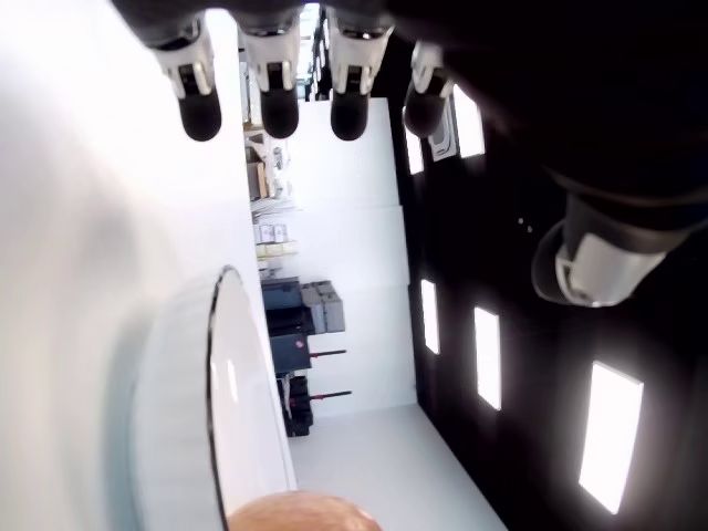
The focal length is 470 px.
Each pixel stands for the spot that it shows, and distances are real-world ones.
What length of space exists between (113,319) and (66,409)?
0.160ft

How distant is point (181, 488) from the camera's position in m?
0.091

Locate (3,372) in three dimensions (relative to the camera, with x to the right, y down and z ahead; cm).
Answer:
(-6.8, 2.1, 6.6)

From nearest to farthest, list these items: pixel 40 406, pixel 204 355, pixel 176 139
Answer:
pixel 40 406, pixel 204 355, pixel 176 139

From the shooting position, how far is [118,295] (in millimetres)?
143

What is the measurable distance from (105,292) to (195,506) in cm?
7.6

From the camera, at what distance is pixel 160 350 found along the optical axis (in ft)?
0.388

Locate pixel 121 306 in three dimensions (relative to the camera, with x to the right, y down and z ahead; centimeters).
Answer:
(-7.9, 1.4, 14.3)

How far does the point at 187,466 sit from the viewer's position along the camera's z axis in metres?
0.093

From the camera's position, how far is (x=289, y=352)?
4674 mm

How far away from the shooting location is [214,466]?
0.306 feet

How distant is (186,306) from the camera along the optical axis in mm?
132

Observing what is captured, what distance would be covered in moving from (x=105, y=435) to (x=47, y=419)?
32 mm

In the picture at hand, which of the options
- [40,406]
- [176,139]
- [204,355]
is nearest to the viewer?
[40,406]

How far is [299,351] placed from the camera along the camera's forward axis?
4.686 m

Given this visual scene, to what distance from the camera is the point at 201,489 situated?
0.090 m

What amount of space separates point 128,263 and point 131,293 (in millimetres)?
11

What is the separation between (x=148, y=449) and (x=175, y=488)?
0.013 meters

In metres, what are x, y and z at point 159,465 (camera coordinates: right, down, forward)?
(-0.046, 0.048, 0.095)

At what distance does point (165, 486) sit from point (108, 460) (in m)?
0.028

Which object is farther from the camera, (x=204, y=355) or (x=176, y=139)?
(x=176, y=139)
